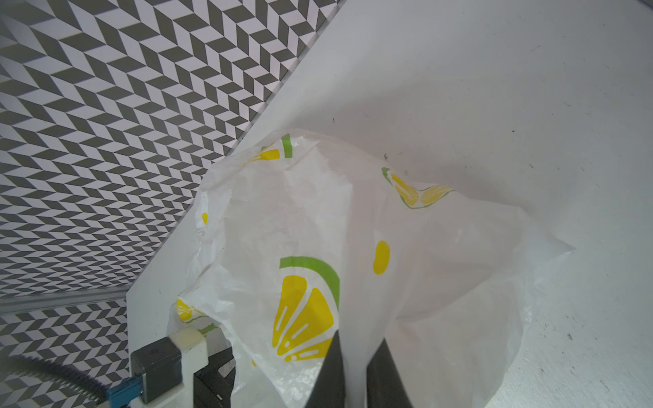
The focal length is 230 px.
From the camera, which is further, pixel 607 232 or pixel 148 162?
pixel 148 162

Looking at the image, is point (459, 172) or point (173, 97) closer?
point (459, 172)

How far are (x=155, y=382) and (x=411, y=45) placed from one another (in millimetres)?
397

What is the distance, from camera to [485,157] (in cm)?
21.5

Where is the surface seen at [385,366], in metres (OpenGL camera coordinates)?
(0.013, -0.043, -0.068)

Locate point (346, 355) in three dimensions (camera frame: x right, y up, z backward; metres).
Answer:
(0.001, -0.044, -0.074)

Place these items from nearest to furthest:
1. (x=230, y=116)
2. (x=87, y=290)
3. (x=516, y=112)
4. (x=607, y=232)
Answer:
1. (x=607, y=232)
2. (x=516, y=112)
3. (x=230, y=116)
4. (x=87, y=290)

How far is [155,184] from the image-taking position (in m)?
0.464

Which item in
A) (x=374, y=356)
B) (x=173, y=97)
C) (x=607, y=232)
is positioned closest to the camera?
(x=374, y=356)

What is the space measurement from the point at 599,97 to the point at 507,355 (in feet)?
0.667

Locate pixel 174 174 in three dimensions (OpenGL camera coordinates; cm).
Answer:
(-34.3, 6.8, -46.4)

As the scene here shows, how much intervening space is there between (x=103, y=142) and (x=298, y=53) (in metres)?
0.342

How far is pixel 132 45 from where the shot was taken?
293mm

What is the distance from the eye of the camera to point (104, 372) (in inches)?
25.30

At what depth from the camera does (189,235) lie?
0.522 meters

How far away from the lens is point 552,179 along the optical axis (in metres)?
0.187

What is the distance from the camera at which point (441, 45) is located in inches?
9.81

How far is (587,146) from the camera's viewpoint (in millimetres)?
178

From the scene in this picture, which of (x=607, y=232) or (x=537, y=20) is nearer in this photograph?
(x=607, y=232)

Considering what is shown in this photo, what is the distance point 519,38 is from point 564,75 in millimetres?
53

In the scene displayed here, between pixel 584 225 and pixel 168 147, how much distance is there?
1.872 ft

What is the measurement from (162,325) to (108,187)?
0.322 metres

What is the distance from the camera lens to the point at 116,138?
36.8 centimetres
